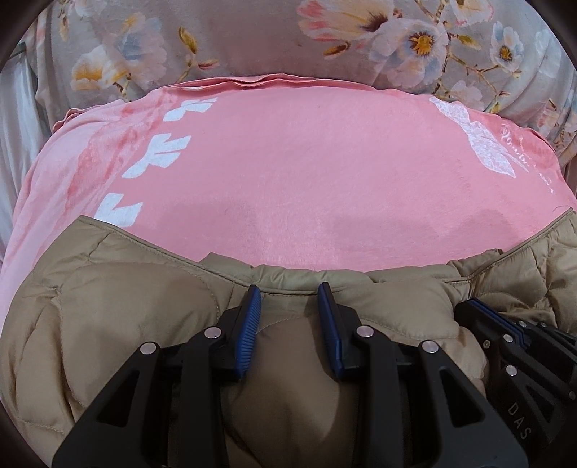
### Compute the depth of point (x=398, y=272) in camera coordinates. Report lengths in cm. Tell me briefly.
From the viewpoint of this photo, point (x=398, y=272) is 12.6 centimetres away.

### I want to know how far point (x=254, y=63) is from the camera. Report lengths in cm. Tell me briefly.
The distance between the lens and point (x=254, y=63) is 35.0 centimetres.

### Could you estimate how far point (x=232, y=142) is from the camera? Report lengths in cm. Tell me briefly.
The range from the camera to point (x=232, y=142) is 27.5 centimetres.

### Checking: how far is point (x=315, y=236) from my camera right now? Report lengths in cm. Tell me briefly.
The z-distance from the camera to point (x=315, y=236) is 17.7 centimetres.

